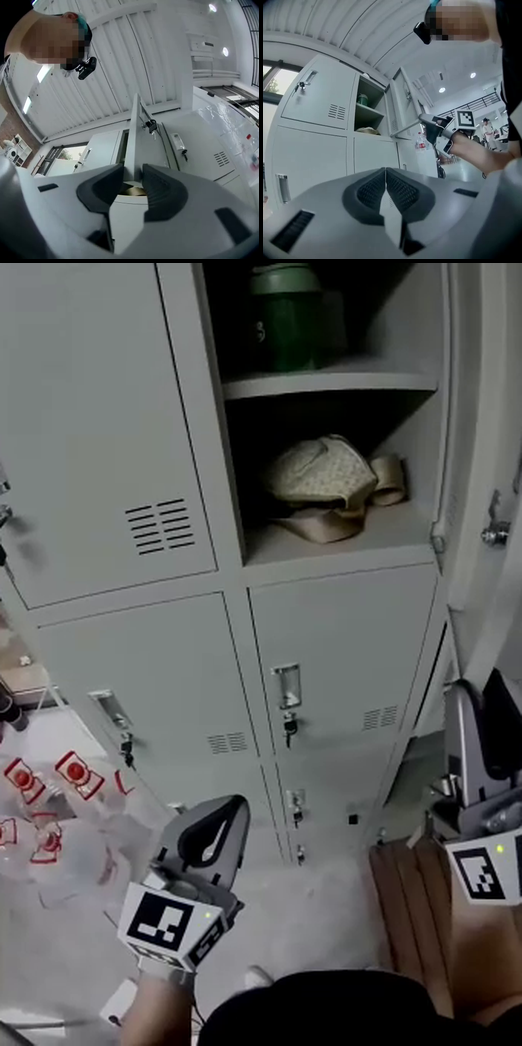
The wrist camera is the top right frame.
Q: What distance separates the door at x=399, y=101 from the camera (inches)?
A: 18.3
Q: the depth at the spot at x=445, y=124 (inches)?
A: 8.9
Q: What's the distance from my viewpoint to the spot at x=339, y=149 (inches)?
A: 9.3
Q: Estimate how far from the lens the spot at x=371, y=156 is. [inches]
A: 13.1
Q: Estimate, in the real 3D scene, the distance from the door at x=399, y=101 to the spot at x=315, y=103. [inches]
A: 17.0
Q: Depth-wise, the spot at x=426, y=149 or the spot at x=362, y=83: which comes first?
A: spot at x=362, y=83
